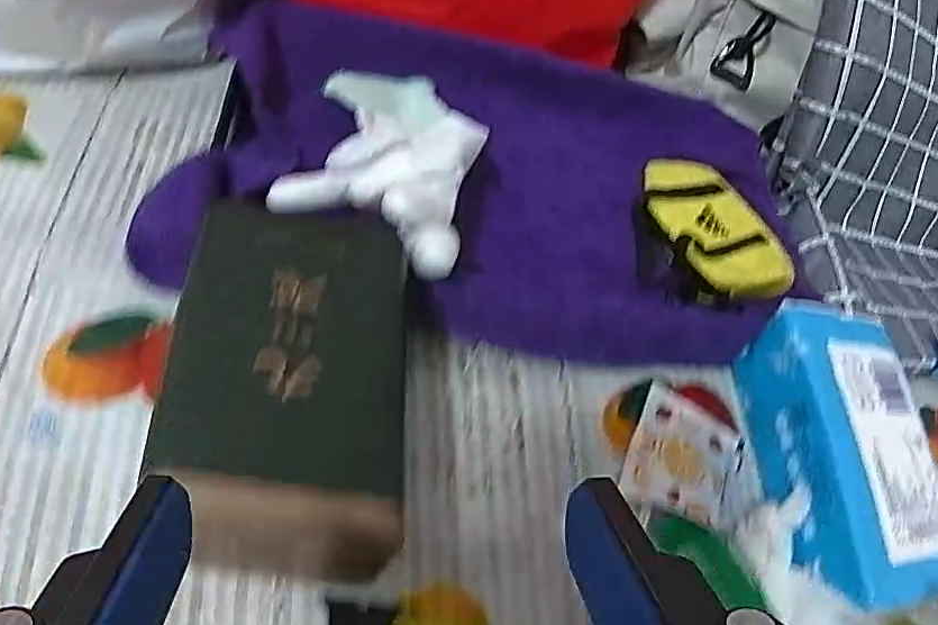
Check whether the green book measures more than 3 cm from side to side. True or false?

True

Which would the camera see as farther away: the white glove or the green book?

The white glove

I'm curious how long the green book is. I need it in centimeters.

12.6 cm

